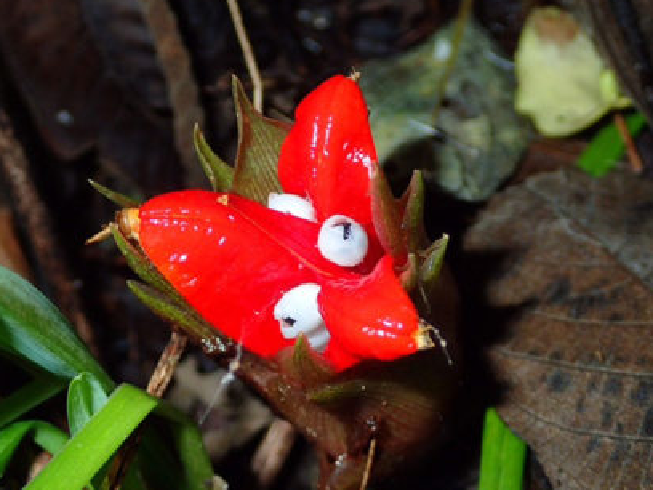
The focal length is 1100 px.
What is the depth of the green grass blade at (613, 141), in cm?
28.0
